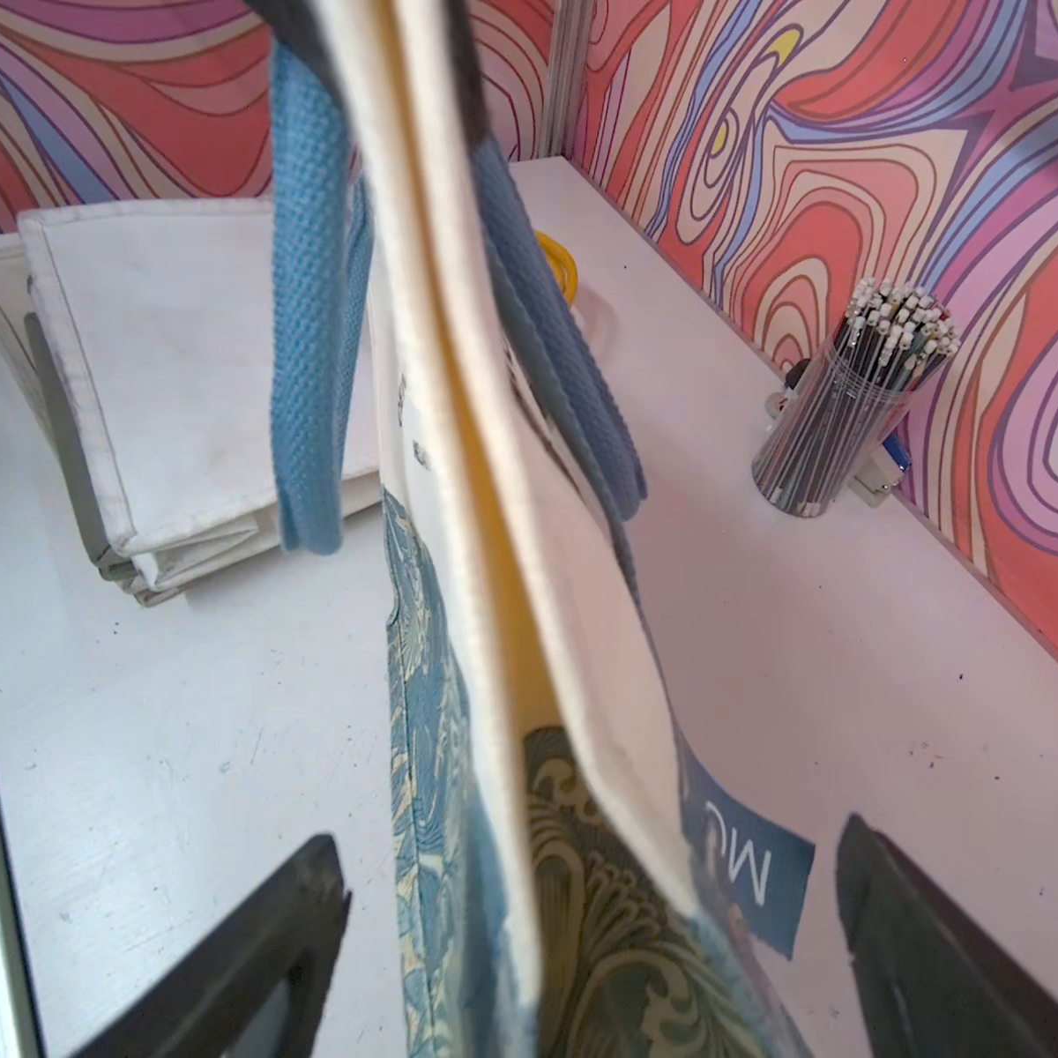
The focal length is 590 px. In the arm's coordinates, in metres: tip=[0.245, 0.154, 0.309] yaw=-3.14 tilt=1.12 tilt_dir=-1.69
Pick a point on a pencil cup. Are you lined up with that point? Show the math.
Pencil cup: pixel (838, 413)
Spot straight below the gripper: (473, 961)
Error right in the image ≈ 0.232 m
Error up in the image ≈ 0.338 m
Image right, in the arm's axes = (cos(yaw), sin(yaw)) = (cos(-3.14), sin(-3.14)) = (-1.000, -0.002)
Image up, in the arm's axes = (-sin(yaw), cos(yaw)) = (0.002, -1.000)
Move = error right * image right + error up * image up = 0.232 * (-1.000, -0.002) + 0.338 * (0.002, -1.000) = (-0.231, -0.338) m
Target = tip + move = (0.245, 0.154) + (-0.231, -0.338) = (0.014, -0.184) m
Length of the move = sqrt((-0.231)^2 + (-0.338)^2) = 0.409 m
Lined up (within 0.02 m)? 0.409 >= 0.02, so no
